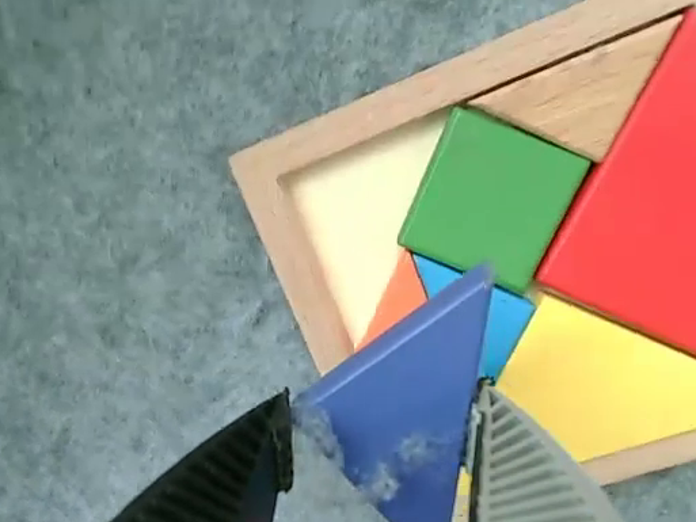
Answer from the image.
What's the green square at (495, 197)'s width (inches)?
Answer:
1.4 inches or so.
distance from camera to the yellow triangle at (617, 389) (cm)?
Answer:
Depth: 16.1 centimetres.
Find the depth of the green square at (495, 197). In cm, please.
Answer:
14.9 centimetres from the camera.
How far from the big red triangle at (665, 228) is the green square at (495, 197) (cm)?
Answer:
My estimate is 4.1 centimetres.
